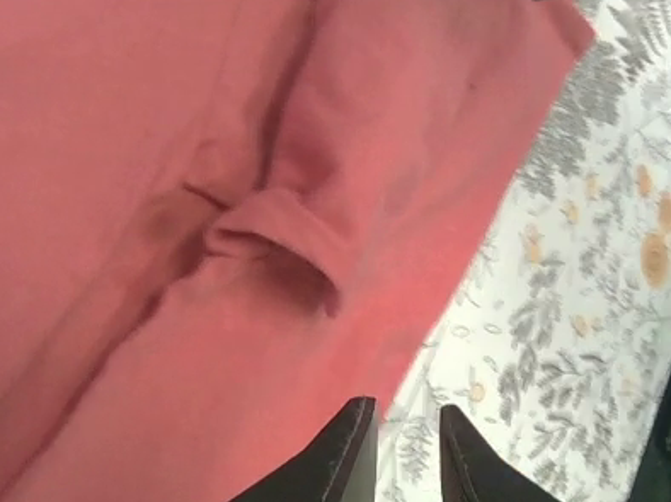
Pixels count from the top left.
Say whether the arm needs to shift left or right to align with the fabric @ 322,97.
left
what's the forward distance to the fabric @ 322,97 from the fingertips along the gripper's pointing direction
In centimetres, please. A rough figure will do.
about 13cm
